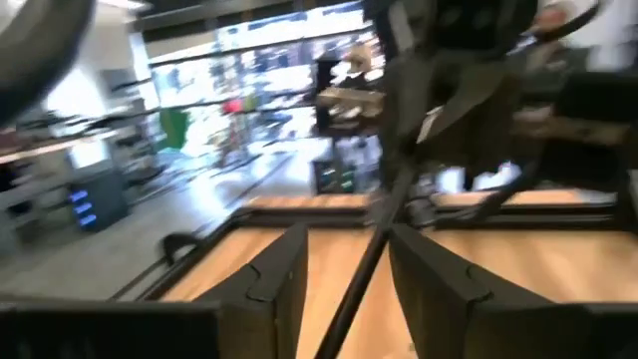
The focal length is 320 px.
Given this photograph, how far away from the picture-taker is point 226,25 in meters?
4.150

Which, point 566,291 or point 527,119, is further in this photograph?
point 566,291

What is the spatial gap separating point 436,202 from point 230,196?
9.707 feet

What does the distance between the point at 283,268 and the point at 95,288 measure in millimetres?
2567

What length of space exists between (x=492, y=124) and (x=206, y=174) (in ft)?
14.105

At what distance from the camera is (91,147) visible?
3.412 meters

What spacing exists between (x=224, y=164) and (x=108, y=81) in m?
1.604

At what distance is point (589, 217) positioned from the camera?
54.3 centimetres

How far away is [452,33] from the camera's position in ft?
0.657

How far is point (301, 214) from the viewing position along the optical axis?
2.346 feet

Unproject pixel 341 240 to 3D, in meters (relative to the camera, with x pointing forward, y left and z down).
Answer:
(0.611, -0.038, 0.110)

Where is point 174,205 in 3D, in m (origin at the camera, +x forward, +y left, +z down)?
(3.348, 1.519, 0.242)

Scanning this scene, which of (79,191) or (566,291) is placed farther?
(79,191)

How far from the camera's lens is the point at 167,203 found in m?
3.445

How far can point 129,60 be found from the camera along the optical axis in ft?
13.248

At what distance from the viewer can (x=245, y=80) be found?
4.295 metres

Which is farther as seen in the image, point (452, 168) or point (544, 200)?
point (544, 200)
